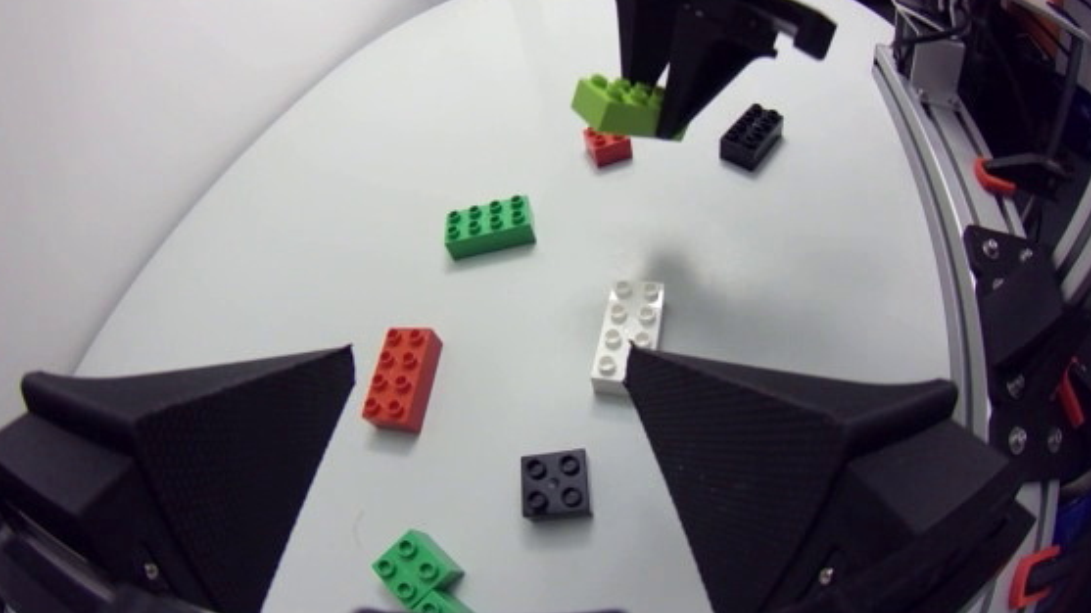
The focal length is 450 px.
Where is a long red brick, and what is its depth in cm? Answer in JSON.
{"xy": [402, 378], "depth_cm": 24.6}
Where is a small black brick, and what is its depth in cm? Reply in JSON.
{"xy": [555, 484], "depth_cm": 18.2}
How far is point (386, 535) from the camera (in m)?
0.201
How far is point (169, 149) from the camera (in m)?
0.554
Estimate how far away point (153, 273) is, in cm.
50.0
